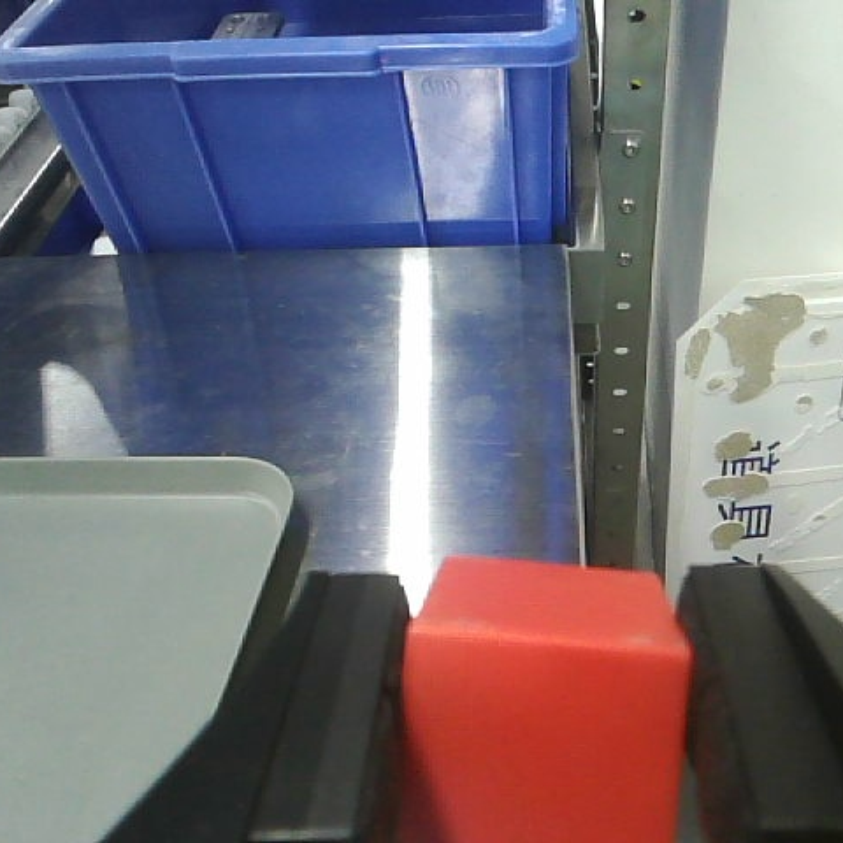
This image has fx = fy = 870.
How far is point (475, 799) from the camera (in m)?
0.097
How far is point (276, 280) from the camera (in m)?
0.579
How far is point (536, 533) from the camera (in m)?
0.392
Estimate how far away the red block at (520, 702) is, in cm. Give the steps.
Real size ≈ 3.1 cm
Edges: (403, 698), (686, 708)
Size in pixels = √((686 − 403)² + (708 − 698)²) = 283 px
Depth = focal length × real size ÷ size in pixels = 870 × 3.1 ÷ 283 = 9.5 cm
